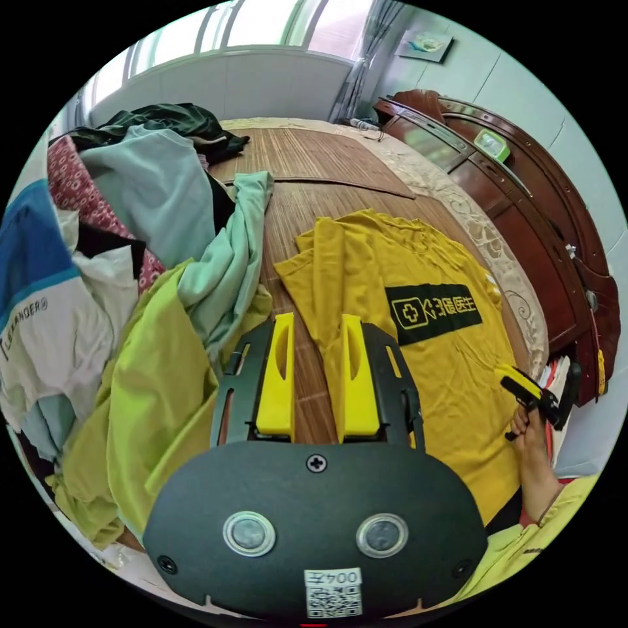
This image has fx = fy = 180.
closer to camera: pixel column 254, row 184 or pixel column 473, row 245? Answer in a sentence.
Pixel column 254, row 184 sits closer.
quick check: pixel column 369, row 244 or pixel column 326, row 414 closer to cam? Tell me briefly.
Closer: pixel column 326, row 414
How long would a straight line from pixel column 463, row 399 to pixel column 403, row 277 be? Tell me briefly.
Just about 351 millimeters.
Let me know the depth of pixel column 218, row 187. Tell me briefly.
Around 331 millimeters.
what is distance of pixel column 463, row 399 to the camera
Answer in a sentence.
It's 347 millimeters away.
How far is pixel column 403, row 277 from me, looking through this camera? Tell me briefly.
445 millimeters, roughly.
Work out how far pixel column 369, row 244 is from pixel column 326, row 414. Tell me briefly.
Around 418 millimeters.
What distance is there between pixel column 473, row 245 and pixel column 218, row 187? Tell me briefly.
Roughly 1097 millimeters in a straight line.
